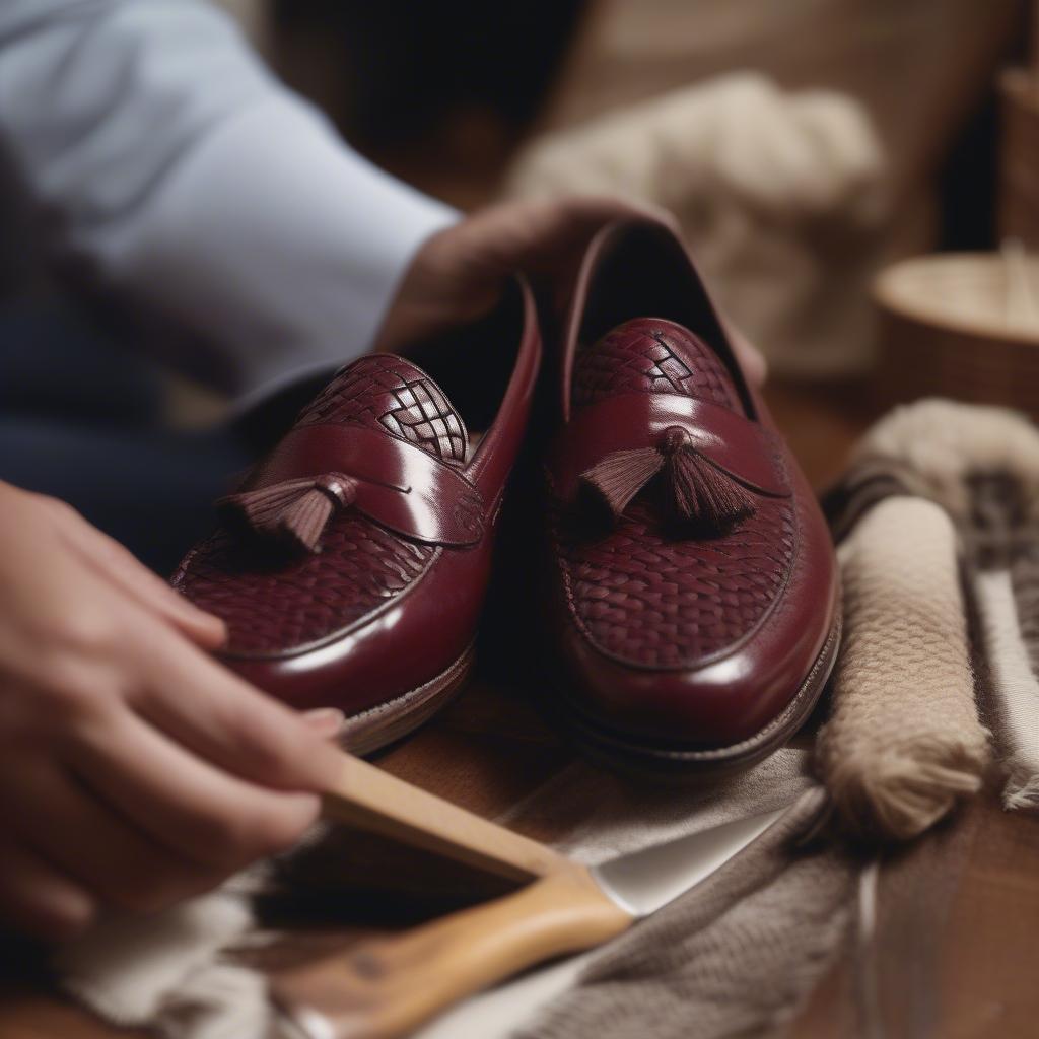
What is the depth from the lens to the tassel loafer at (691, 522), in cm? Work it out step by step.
Opposite edges: (653, 220), (653, 759)
Actual span parallel to the image plane ≈ 23.1 cm
Span in pixels = 759 − 220 = 539 px
Focal length ≈ 1140 px
Distance = focal length × actual span / span in pixels = 1140 × 23.1 / 539 = 48.9 cm
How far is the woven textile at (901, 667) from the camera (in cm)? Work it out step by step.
Opposite edges: (867, 512), (921, 835)
Actual span parallel to the image plane ≈ 14.0 cm
Span in pixels = √((921 − 867)² + (835 − 512)²) = 327 px
Distance = focal length × actual span / span in pixels = 1140 × 14.0 / 327 = 48.8 cm
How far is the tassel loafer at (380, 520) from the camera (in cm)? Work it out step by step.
Opposite edges: (533, 294), (224, 664)
Actual span parallel to the image plane ≈ 20.0 cm
Span in pixels = √((533 − 224)² + (664 − 294)²) = 482 px
Distance = focal length × actual span / span in pixels = 1140 × 20.0 / 482 = 47.3 cm
